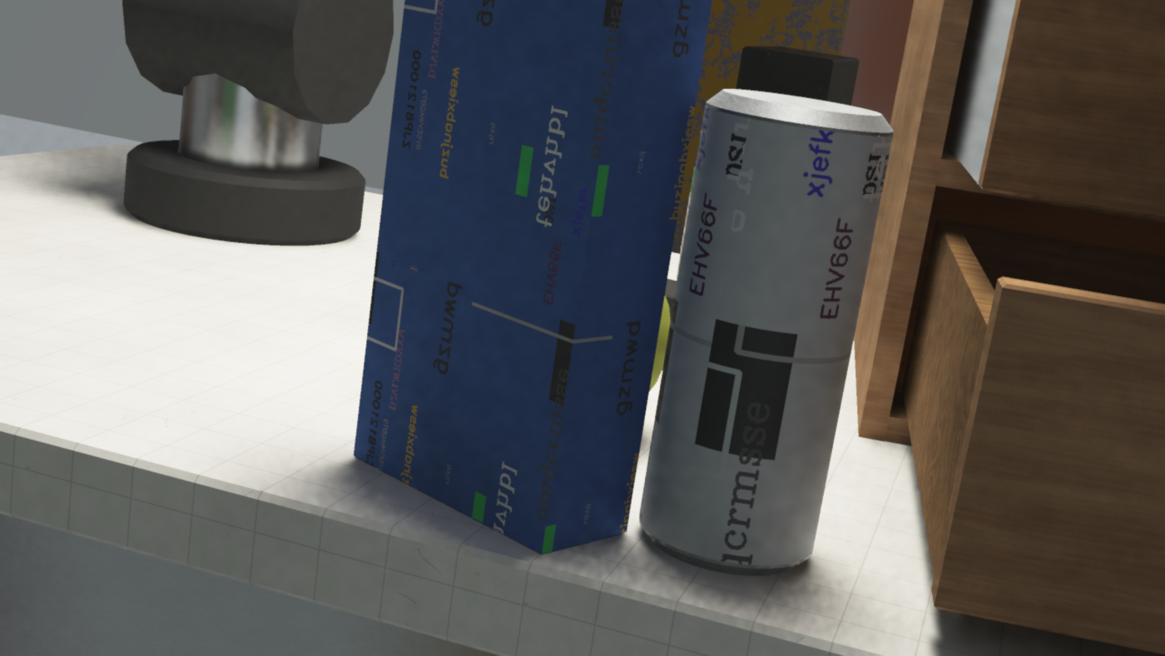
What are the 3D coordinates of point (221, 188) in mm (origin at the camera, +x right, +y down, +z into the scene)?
(-185, -71, 754)

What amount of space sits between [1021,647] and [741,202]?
0.143m

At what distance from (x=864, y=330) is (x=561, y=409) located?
302mm

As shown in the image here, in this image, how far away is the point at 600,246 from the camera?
39.8cm

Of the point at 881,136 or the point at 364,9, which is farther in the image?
the point at 364,9

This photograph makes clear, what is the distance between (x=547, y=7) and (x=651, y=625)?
170 millimetres

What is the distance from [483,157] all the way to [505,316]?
1.80 inches

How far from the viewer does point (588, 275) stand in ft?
1.305

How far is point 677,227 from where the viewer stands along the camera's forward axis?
12.351 ft

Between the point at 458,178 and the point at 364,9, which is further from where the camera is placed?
the point at 364,9

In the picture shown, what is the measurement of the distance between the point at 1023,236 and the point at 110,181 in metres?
0.546

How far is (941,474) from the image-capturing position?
1.442ft

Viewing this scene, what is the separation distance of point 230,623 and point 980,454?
168.7cm

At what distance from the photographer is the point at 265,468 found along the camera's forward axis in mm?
451

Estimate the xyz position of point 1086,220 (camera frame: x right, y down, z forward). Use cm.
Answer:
(26.5, -5.7, 77.3)

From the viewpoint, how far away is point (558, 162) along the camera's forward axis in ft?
1.310

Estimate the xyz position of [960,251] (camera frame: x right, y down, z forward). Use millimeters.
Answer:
(135, -27, 525)

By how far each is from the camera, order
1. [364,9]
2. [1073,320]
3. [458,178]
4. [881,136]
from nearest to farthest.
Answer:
[1073,320] → [881,136] → [458,178] → [364,9]

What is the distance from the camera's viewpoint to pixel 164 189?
0.762 m

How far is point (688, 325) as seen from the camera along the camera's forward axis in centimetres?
41.4

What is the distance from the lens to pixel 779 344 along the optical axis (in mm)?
402

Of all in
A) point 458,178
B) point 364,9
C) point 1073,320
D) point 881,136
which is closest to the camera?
point 1073,320
